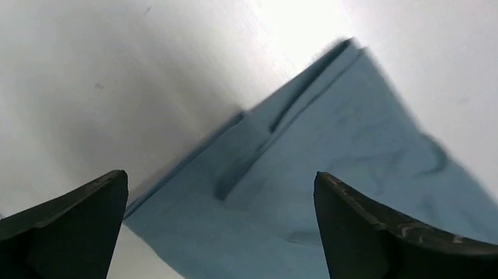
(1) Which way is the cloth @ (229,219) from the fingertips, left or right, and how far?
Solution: right 0.004 metres
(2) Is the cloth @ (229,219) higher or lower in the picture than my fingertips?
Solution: lower
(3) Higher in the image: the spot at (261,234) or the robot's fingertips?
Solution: the robot's fingertips
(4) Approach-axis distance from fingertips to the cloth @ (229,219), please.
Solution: about 0.043 metres
